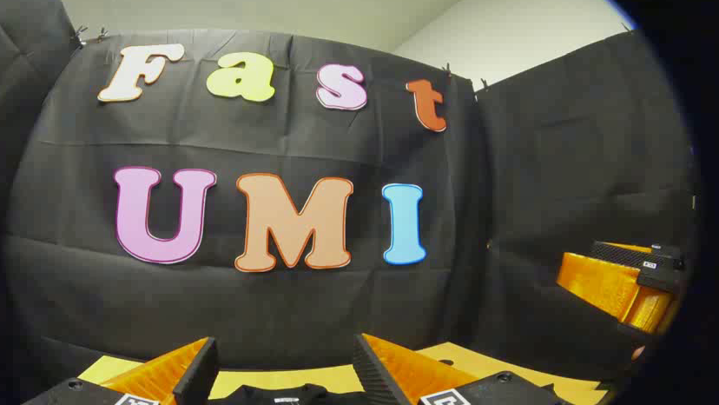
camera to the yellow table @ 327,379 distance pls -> approx. 0.577 metres
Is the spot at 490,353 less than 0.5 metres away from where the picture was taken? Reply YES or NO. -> NO
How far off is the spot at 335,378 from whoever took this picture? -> approx. 0.586 metres
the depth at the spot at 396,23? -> approx. 1.920 metres
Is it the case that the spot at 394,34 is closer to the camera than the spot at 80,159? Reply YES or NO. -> NO
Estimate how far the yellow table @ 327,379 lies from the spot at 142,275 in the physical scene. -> approx. 0.577 metres
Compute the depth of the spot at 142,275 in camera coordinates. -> approx. 0.513 metres
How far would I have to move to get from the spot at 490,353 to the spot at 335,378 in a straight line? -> approx. 0.584 metres
